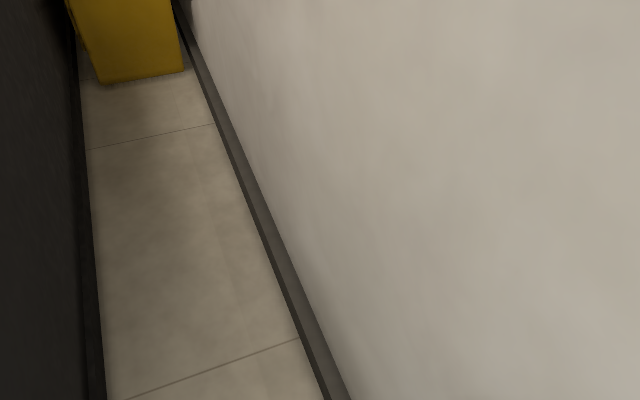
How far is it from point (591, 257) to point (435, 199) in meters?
0.217

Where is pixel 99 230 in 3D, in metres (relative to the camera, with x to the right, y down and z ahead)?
(-0.860, 0.119, 1.768)

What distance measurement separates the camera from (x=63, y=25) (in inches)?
103.65

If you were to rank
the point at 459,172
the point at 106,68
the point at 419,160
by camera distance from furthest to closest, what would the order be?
the point at 106,68 > the point at 419,160 > the point at 459,172

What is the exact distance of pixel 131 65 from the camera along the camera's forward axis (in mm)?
2390

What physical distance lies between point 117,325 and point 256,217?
0.597m

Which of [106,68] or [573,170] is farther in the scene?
[106,68]

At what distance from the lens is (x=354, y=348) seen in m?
1.085

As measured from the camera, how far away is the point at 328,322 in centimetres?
127.1

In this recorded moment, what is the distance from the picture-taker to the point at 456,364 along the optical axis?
2.024 ft

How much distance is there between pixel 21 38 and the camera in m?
1.624

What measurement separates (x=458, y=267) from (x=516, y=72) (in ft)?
0.826

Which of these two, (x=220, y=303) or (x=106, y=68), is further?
(x=106, y=68)

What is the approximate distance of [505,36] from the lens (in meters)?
0.382

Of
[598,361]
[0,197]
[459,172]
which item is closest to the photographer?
[598,361]

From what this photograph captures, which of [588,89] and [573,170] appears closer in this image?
[588,89]

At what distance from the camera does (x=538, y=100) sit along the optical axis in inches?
14.41

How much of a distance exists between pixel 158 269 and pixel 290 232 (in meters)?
0.560

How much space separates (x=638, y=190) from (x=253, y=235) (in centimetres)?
155.3

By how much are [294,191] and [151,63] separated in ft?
5.260

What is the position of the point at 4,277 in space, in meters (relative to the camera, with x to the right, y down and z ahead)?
(-0.666, 0.164, 0.957)

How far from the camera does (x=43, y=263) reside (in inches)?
47.84

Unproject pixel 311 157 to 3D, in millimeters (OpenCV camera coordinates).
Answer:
(-19, -95, 1009)
